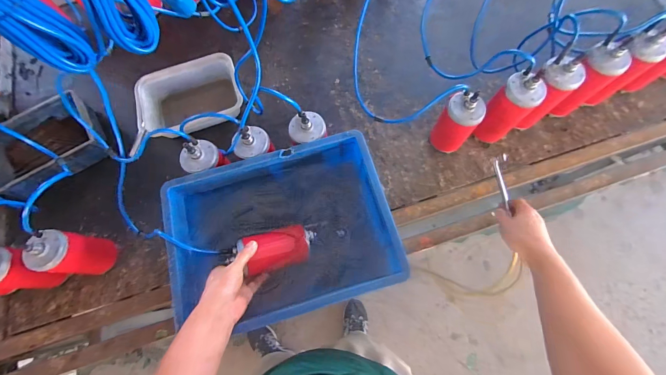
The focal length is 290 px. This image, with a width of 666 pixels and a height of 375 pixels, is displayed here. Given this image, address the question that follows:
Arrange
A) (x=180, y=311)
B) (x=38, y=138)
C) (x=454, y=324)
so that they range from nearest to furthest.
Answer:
1. (x=180, y=311)
2. (x=38, y=138)
3. (x=454, y=324)

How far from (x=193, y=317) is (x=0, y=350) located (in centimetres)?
52.5

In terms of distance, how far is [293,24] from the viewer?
32.92 inches

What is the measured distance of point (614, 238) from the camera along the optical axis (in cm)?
135.6

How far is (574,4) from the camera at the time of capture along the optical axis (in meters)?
0.98

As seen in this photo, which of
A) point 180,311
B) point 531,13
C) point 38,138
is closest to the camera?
point 180,311

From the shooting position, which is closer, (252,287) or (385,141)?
(252,287)

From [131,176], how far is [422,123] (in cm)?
71.5

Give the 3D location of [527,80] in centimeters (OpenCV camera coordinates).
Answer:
(36.5, -20.0, 54.4)

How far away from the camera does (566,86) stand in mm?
570

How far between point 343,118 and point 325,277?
15.78 inches

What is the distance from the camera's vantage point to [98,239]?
0.62m

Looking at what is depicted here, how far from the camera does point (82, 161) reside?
70.6cm

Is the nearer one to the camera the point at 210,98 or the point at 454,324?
the point at 210,98

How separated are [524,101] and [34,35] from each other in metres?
0.76

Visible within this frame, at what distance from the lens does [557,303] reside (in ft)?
1.34

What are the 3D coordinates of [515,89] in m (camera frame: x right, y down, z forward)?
(0.349, -0.187, 0.552)

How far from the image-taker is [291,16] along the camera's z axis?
33.22 inches

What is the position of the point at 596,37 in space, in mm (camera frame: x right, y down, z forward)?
(519, -294, 568)

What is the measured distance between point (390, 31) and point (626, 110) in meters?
0.63

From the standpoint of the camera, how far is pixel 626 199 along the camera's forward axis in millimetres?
1372

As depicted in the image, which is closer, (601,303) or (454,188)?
(454,188)

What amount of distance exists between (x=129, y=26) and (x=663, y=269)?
2.05 meters
